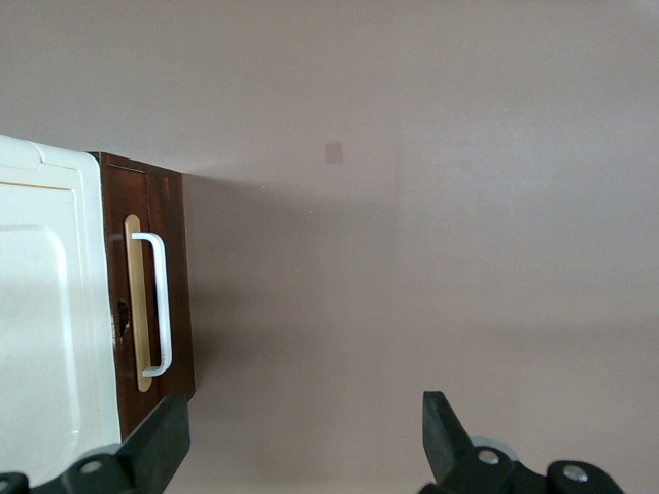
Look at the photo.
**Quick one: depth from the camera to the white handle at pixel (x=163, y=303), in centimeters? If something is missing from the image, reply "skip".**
approximately 49.7 cm

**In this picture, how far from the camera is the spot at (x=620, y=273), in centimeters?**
approximately 59.6 cm

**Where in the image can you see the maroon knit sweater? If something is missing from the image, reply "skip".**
skip

